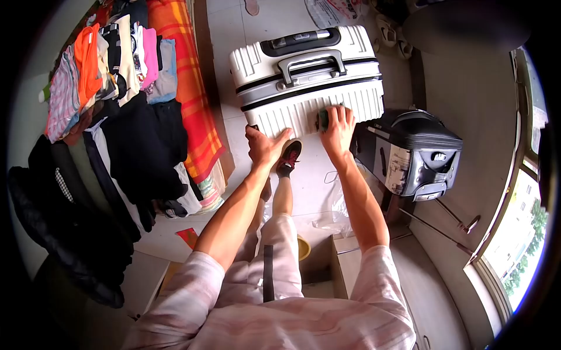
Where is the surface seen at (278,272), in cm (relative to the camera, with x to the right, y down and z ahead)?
(-0.6, 35.1, 53.4)

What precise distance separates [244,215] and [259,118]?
0.253 metres

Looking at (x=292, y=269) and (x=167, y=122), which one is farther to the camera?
(x=292, y=269)

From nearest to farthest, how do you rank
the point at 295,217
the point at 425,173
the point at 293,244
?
1. the point at 425,173
2. the point at 293,244
3. the point at 295,217

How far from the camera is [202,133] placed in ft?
2.316

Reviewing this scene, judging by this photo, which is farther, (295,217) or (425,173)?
(295,217)

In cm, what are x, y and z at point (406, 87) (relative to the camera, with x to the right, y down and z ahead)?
(92.0, -59.7, 96.5)

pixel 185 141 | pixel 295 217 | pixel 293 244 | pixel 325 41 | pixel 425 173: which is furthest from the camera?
pixel 295 217

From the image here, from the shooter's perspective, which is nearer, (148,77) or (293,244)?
(148,77)

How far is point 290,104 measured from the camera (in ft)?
1.435

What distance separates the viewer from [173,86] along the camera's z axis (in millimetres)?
532

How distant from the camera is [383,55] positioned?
34.55 inches

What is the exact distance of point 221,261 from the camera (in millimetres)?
273

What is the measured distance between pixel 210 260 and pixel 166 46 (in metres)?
0.718

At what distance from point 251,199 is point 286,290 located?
35.7 cm

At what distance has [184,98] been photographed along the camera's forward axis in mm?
589

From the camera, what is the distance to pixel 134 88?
0.324 metres

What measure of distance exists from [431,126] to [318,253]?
135.8 centimetres

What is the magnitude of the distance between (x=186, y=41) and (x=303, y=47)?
54.6 centimetres

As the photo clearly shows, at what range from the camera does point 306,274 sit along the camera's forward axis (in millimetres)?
1540

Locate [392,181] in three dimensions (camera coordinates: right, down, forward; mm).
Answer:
(414, 48, 561)

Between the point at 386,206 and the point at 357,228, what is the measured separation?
1.167 meters

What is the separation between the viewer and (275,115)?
1.475 feet
